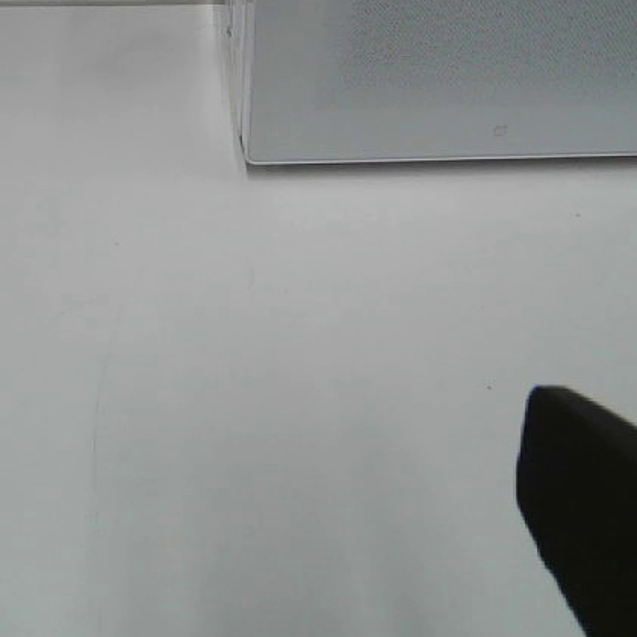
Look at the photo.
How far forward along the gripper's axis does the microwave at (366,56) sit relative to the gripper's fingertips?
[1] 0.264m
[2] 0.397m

[2]

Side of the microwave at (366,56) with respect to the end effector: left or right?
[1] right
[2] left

[1]

